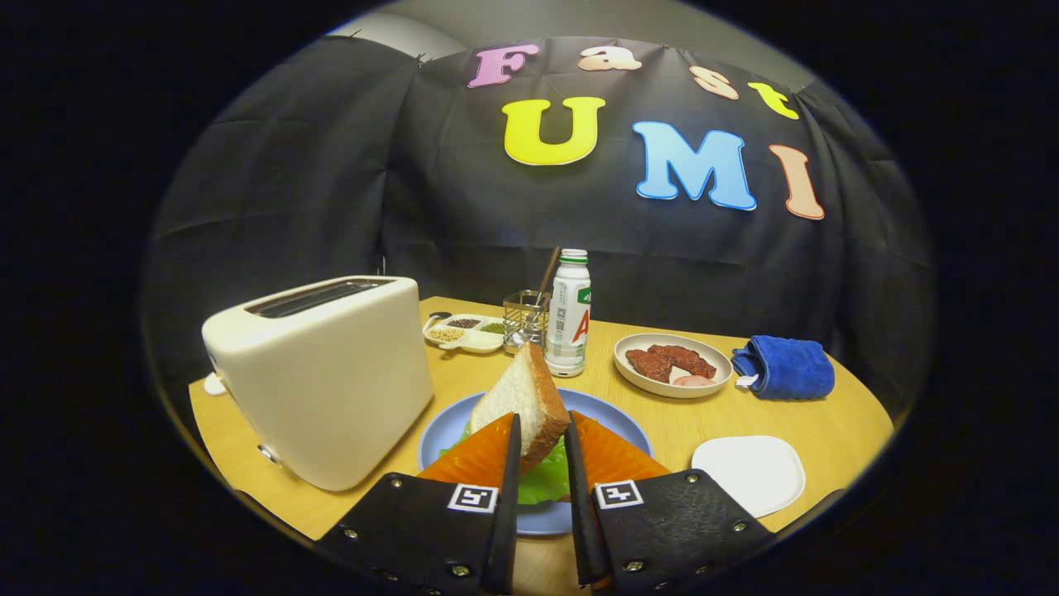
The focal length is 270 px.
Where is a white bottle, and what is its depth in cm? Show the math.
Position in the image: (569, 314)
Edges: (549, 310), (589, 315)
Apparent size = sqrt((589 - 549)^2 + (315 - 310)^2) = 40 px
Physical size: about 5.7 cm
Depth = focal length * physical size / apparent size = 270 * 5.7 / 40 = 38.5 cm
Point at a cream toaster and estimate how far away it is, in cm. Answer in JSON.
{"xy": [319, 377], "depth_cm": 12.5}
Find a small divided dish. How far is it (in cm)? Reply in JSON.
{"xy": [463, 331], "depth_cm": 50.1}
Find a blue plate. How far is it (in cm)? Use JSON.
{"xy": [612, 422], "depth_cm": 26.1}
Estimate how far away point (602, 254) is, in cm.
68.9
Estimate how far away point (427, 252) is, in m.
0.824
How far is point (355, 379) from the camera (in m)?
0.161
